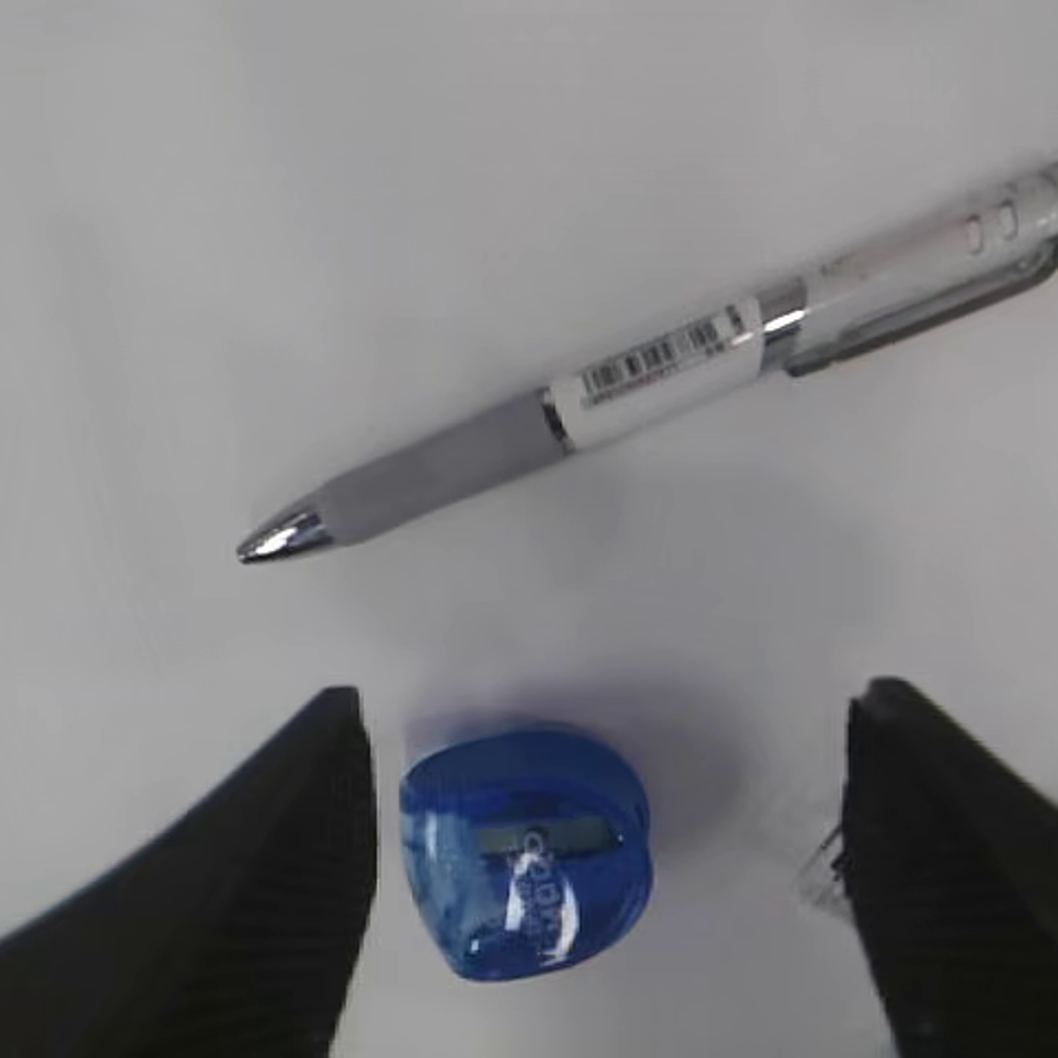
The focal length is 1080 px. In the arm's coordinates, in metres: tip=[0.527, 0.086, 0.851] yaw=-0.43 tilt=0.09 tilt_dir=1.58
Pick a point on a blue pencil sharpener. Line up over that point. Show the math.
Blue pencil sharpener: at (527, 847)
Spot straight below the gripper: (612, 525)
Offset right in the picture ≈ -0.013 m
Offset up in the picture ≈ -0.044 m
Picture right, in the arm's axes = (cos(yaw), sin(yaw)) = (cos(-0.43), sin(-0.43)) = (0.909, -0.417)
Picture up, in the arm's axes = (-sin(yaw), cos(yaw)) = (0.417, 0.909)
Move = offset right × picture right + offset up × picture up = -0.013 × (0.909, -0.417) + (-0.044) × (0.417, 0.909) = (-0.030, -0.035) m
Target = tip + move = (0.527, 0.086) + (-0.030, -0.035) = (0.497, 0.051) m
Length of the move = √((-0.030)² + (-0.035)²) = 0.046 m
Lined up to begin with (within 0.02 m)? 0.046 ≥ 0.02, so no
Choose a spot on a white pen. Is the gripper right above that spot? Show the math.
White pen: at (688, 355)
Spot straight below the gripper: (612, 525)
Offset right in the picture ≈ 0.012 m
Offset up in the picture ≈ 0.030 m
Picture right, in the arm's axes = (cos(yaw), sin(yaw)) = (cos(-0.43), sin(-0.43)) = (0.909, -0.417)
Picture up, in the arm's axes = (-sin(yaw), cos(yaw)) = (0.417, 0.909)
Move = offset right × picture right + offset up × picture up = 0.012 × (0.909, -0.417) + 0.030 × (0.417, 0.909) = (0.023, 0.022) m
Target = tip + move = (0.527, 0.086) + (0.023, 0.022) = (0.550, 0.108) m
Length of the move = √(0.023² + 0.022²) = 0.032 m
Lined up (within 0.02 m)? 0.032 ≥ 0.02, so no
